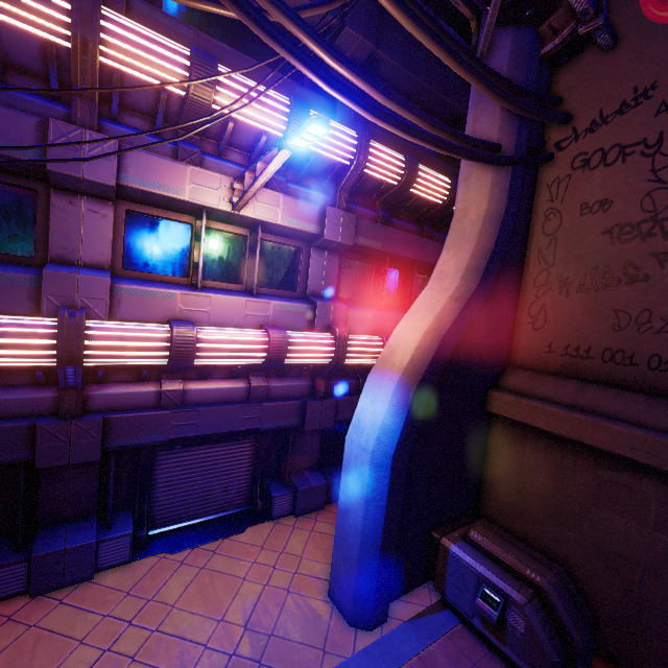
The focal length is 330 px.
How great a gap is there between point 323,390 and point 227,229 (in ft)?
14.7

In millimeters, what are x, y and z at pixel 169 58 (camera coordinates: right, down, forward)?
(-2651, -4436, 5387)

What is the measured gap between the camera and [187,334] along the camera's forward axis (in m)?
5.99

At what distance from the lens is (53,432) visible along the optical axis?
5.47 m

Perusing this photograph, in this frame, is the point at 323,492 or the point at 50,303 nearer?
the point at 50,303

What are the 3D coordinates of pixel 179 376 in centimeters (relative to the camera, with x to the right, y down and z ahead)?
(-321, 88, 692)

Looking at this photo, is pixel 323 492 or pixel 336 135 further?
pixel 323 492

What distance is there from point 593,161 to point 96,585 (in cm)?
1211

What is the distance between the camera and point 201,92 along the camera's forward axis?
18.7 feet

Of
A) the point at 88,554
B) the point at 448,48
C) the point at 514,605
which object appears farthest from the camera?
the point at 88,554

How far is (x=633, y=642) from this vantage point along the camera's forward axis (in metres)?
5.35

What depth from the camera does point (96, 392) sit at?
6094mm

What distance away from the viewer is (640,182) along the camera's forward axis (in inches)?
231

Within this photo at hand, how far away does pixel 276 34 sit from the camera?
351 centimetres

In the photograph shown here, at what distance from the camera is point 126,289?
19.4 ft

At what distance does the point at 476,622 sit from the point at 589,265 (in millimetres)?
6720

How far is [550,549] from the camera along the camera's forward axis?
251 inches

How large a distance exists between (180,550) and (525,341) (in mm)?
8560

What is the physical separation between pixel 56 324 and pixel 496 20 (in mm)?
9271

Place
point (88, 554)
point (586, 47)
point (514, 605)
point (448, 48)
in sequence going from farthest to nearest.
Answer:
1. point (586, 47)
2. point (88, 554)
3. point (514, 605)
4. point (448, 48)

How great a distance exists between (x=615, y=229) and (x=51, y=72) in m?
9.69

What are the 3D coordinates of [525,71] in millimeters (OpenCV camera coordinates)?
(3526, -4832, 6148)
